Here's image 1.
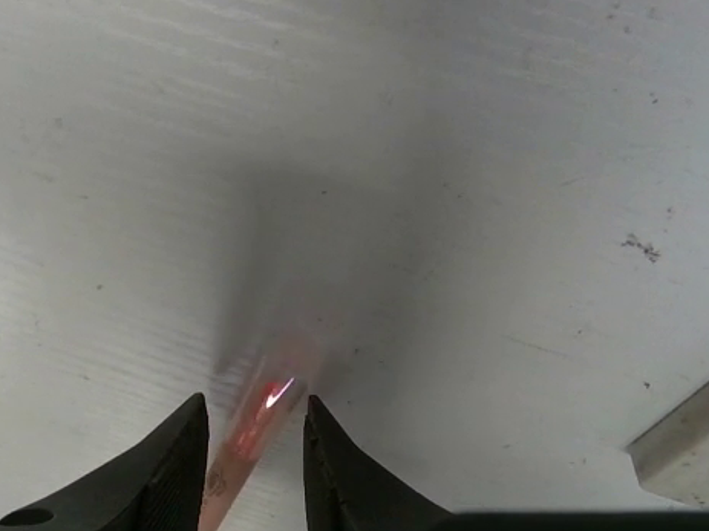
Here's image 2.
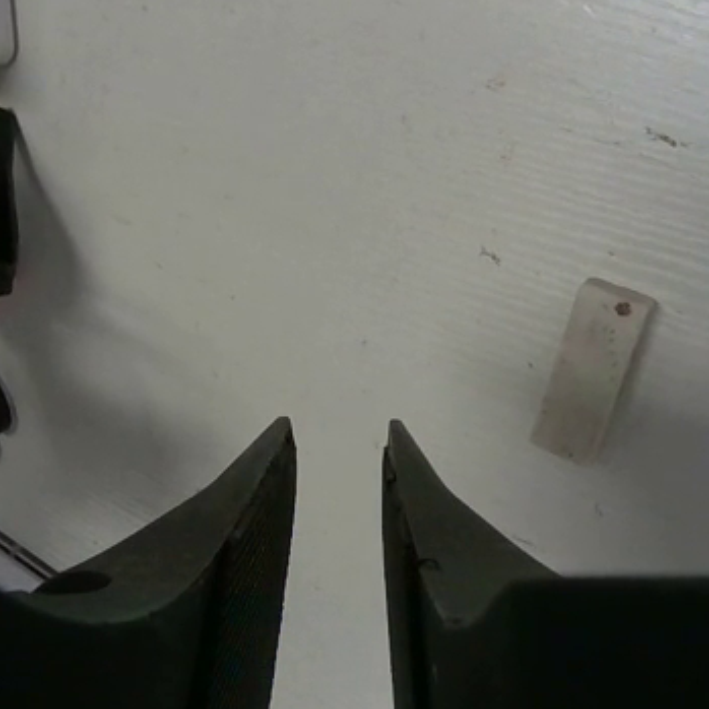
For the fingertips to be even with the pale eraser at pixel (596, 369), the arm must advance 5.9 cm.
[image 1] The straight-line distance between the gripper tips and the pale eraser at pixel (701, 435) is 9.6 cm.
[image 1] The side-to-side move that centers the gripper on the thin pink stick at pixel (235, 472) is 0.7 cm to the left.
